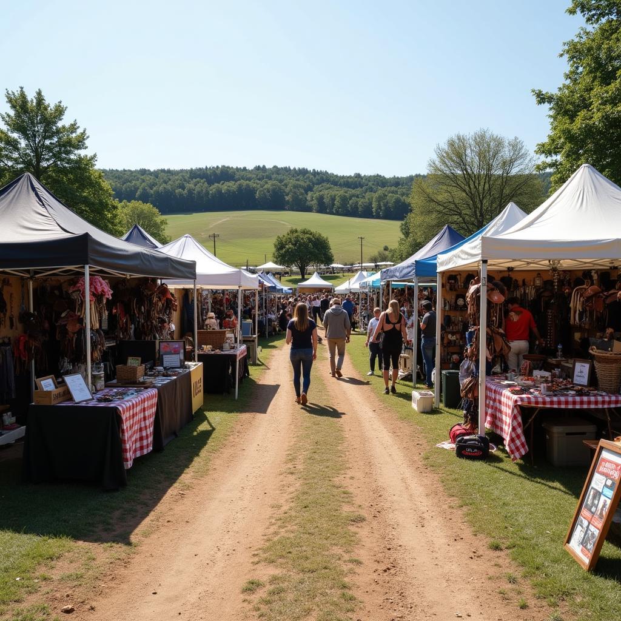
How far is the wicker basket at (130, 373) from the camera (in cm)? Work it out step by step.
Endpoints: (115, 374), (144, 374)
Physical size ≈ 36.6 cm
Size in the image = 144 - 115 = 29 px
Focal length ≈ 530 px
Depth = focal length · physical size / size in the image = 530 · 36.6 / 29 = 668.9 cm
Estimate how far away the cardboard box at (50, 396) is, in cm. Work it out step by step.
Endpoints: (33, 399), (69, 393)
Physical size ≈ 36.6 cm
Size in the image = √((69 - 33)² + (399 - 393)²) = 36 px
Depth = focal length · physical size / size in the image = 530 · 36.6 / 36 = 538.8 cm
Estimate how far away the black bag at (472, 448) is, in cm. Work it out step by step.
Endpoints: (455, 447), (490, 447)
Physical size ≈ 40.8 cm
Size in the image = 490 - 455 = 35 px
Depth = focal length · physical size / size in the image = 530 · 40.8 / 35 = 617.8 cm
